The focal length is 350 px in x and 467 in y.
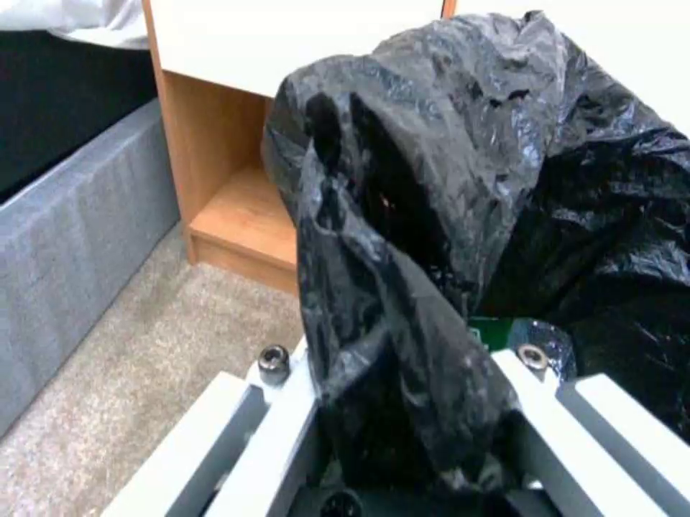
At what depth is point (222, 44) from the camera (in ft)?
1.438

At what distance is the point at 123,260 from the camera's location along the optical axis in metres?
0.588

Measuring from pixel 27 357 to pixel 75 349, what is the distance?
0.076 meters

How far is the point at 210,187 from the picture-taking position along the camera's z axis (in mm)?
654

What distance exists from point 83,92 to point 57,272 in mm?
196

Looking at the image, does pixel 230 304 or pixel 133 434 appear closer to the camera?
pixel 133 434

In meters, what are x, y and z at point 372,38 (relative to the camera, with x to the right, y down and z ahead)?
(0.032, -0.180, 0.384)

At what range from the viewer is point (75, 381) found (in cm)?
49.5

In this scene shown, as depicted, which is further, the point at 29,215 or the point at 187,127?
the point at 187,127

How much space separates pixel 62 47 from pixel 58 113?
6.4 centimetres

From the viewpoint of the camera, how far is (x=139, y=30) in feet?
1.703

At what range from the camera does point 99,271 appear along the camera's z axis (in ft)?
1.772

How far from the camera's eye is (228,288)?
0.636 meters

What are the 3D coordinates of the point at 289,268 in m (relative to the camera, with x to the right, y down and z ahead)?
(-0.092, 0.015, 0.597)

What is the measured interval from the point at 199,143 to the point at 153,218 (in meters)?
0.148

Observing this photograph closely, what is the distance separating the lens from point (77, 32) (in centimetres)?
44.7

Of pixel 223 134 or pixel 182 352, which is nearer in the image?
pixel 182 352
